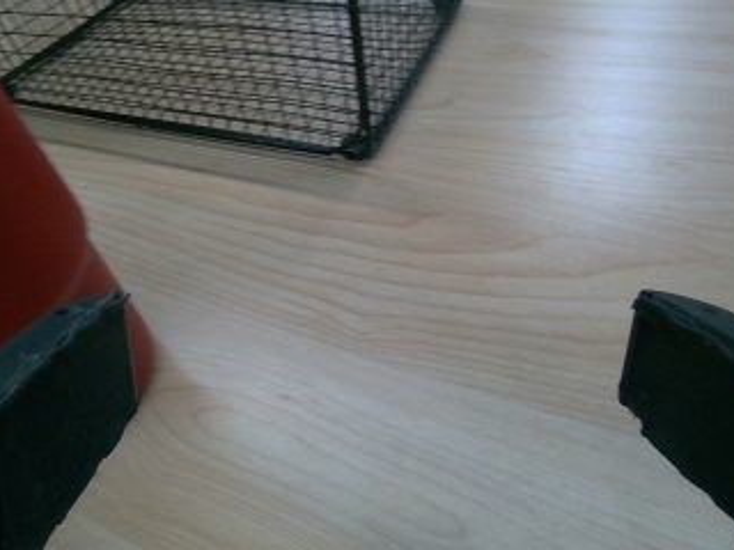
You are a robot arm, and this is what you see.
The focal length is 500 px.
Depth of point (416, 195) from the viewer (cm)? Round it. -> 25cm
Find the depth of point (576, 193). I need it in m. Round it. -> 0.24m
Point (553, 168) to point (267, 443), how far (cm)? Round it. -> 19cm
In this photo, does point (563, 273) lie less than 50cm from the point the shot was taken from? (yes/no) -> yes
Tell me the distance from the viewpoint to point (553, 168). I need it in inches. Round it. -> 10in
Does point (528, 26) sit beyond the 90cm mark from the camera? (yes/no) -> no
